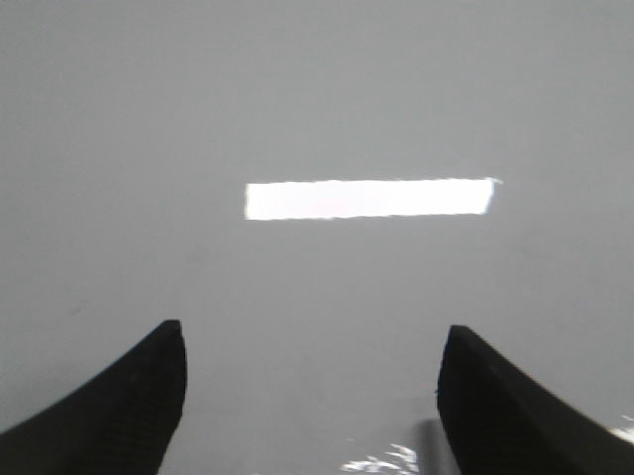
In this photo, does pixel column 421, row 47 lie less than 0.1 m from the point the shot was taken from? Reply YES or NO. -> NO.
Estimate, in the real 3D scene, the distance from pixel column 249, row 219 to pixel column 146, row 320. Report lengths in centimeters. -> roughly 6.9 cm
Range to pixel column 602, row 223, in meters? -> It's roughly 0.303 m from the lens.
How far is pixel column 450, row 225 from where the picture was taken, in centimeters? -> About 27.8 cm from the camera.
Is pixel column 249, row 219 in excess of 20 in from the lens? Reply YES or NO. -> NO.
